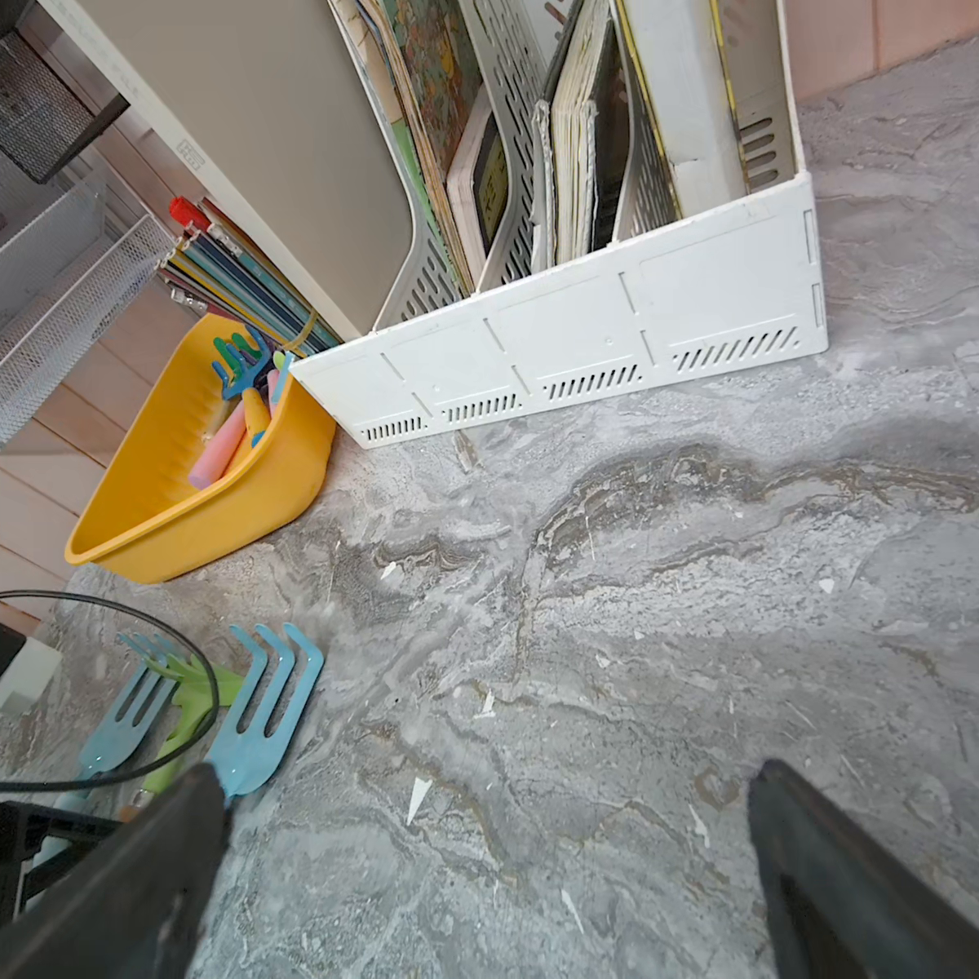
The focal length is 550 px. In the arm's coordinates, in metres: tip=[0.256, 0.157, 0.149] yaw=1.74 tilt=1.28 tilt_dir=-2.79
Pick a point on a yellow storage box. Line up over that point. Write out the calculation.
Yellow storage box: pixel (156, 524)
Where the gripper would land: (708, 917)
Offset right in the picture ≈ -0.329 m
Offset up in the picture ≈ 0.231 m
Picture right, in the arm's axes = (cos(yaw), sin(yaw)) = (cos(1.74), sin(1.74)) = (-0.168, 0.986)
Picture up, in the arm's axes = (-sin(yaw), cos(yaw)) = (-0.986, -0.168)
Move = offset right * picture right + offset up * picture up = -0.329 * (-0.168, 0.986) + 0.231 * (-0.986, -0.168) = (-0.172, -0.363) m
Target = tip + move = (0.256, 0.157) + (-0.172, -0.363) = (0.084, -0.206) m
Distance to move = sqrt((-0.172)^2 + (-0.363)^2) = 0.402 m
Lined up before moving (within 0.02 m)? 0.402 >= 0.02, so no
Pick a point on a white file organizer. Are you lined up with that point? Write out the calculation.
White file organizer: pixel (699, 297)
Where the gripper would land: (708, 917)
Offset right in the picture ≈ 0.069 m
Offset up in the picture ≈ 0.227 m
Picture right, in the arm's axes = (cos(yaw), sin(yaw)) = (cos(1.74), sin(1.74)) = (-0.168, 0.986)
Picture up, in the arm's axes = (-sin(yaw), cos(yaw)) = (-0.986, -0.168)
Move = offset right * picture right + offset up * picture up = 0.069 * (-0.168, 0.986) + 0.227 * (-0.986, -0.168) = (-0.235, 0.030) m
Target = tip + move = (0.256, 0.157) + (-0.235, 0.030) = (0.021, 0.187) m
Distance to move = sqrt((-0.235)^2 + 0.030^2) = 0.237 m
Lined up (within 0.02 m)? 0.237 >= 0.02, so no
